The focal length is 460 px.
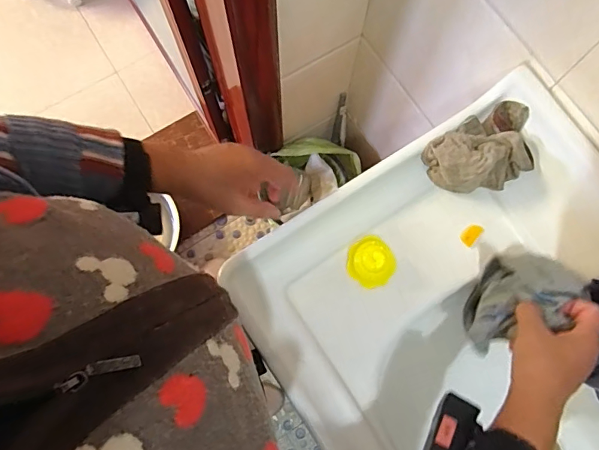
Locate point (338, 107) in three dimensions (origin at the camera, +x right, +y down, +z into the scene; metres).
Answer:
(0.097, -0.296, 1.160)

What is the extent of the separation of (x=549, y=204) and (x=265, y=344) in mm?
405

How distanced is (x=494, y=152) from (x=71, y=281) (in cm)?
51.7

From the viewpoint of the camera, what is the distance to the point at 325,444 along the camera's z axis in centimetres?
52.8

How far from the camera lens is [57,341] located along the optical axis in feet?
0.618

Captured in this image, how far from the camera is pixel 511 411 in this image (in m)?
0.399

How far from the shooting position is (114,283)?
22.9cm

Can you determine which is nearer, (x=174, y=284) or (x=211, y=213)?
(x=174, y=284)

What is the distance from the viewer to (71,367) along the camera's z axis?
0.181m

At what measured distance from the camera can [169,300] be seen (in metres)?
0.247

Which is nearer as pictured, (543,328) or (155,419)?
(155,419)

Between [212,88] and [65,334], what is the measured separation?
973 mm

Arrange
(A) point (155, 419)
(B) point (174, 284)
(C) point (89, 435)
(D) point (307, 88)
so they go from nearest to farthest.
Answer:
1. (C) point (89, 435)
2. (A) point (155, 419)
3. (B) point (174, 284)
4. (D) point (307, 88)

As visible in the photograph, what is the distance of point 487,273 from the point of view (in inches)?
23.58

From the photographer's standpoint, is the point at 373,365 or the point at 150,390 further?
the point at 373,365

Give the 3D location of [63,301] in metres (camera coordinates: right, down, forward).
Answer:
(-0.103, 0.033, 0.202)

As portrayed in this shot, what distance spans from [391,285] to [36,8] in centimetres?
165.1

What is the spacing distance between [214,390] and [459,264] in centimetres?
45.6

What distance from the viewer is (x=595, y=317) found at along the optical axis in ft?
1.497

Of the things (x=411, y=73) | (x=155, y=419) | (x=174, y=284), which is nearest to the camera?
(x=155, y=419)

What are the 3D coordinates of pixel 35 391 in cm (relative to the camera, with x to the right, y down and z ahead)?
(-9.5, 6.0, 16.6)

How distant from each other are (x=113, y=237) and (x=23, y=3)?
1.752m

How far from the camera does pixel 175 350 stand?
0.228m
